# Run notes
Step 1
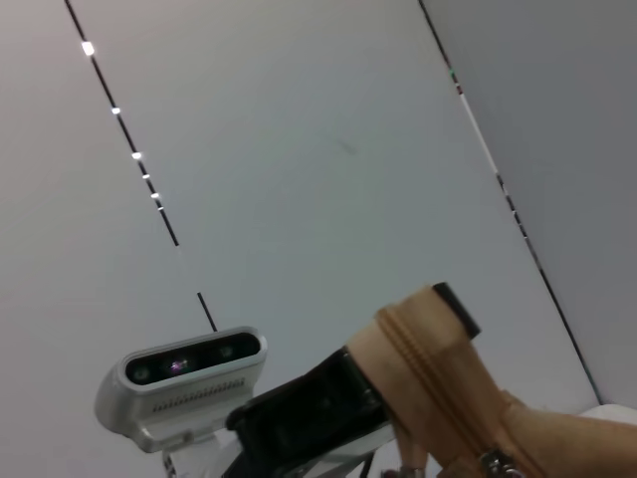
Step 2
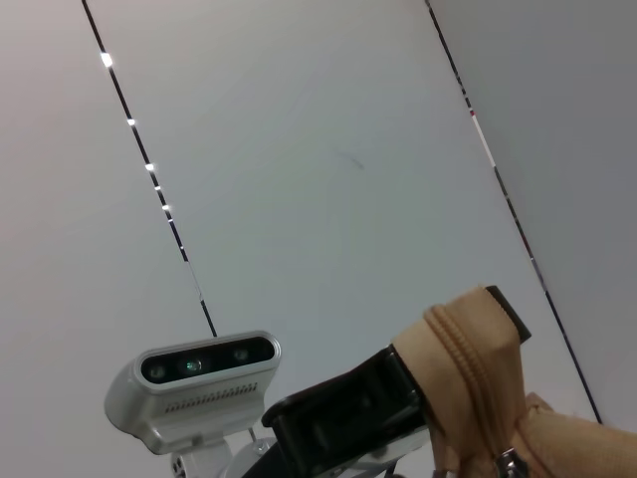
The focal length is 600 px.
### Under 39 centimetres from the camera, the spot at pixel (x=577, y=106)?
No.

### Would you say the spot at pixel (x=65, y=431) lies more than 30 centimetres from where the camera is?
Yes.

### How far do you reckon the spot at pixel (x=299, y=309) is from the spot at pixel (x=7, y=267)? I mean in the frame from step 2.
Approx. 34.6 centimetres.

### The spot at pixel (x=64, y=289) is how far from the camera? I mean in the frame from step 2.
Approx. 71.8 centimetres.

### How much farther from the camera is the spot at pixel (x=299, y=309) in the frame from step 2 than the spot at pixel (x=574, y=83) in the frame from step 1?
11.3 centimetres.

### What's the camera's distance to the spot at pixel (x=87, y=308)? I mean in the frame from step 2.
Approx. 71.9 centimetres.

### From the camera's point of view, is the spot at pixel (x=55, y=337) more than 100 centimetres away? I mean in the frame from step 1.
No.

